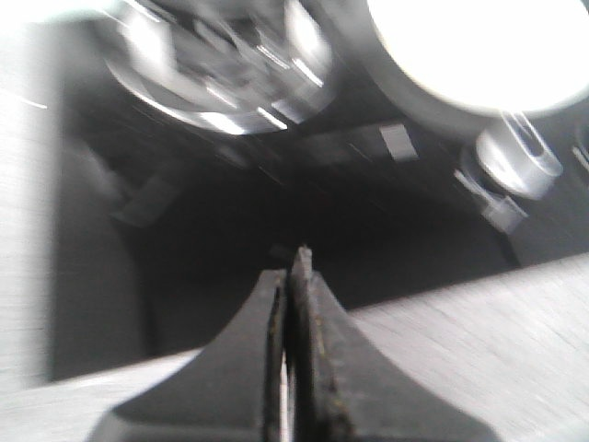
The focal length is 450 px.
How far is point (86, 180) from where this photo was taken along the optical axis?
31.1cm

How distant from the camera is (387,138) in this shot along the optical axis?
0.34m

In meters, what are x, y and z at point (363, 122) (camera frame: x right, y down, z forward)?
(0.053, -0.060, 0.350)

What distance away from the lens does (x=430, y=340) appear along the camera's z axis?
0.26m

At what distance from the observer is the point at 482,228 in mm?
300

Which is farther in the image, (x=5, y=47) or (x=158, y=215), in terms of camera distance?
(x=5, y=47)

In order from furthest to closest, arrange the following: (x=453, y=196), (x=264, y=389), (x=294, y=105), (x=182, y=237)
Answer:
(x=294, y=105) > (x=453, y=196) > (x=182, y=237) > (x=264, y=389)

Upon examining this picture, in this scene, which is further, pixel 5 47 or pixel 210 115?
pixel 5 47

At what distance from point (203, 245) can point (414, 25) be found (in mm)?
273

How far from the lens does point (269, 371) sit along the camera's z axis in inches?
2.78

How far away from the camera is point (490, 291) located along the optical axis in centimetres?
27.8

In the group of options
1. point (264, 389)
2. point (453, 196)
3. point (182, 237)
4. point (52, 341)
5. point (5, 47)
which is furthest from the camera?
point (5, 47)

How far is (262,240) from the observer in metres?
0.29

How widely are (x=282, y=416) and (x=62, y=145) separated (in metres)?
0.31

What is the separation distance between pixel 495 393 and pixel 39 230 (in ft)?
0.94

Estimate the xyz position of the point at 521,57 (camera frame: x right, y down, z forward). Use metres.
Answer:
(0.194, -0.123, 0.391)

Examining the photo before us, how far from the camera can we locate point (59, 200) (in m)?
0.30

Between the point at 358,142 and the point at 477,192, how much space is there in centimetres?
9.1

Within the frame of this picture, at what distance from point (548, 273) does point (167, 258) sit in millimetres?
238

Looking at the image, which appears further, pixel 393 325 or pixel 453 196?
pixel 453 196

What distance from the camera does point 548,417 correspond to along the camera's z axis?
0.783ft

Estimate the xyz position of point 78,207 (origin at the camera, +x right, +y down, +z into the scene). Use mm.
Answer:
(-142, 5, 299)

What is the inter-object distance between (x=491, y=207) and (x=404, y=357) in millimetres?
123
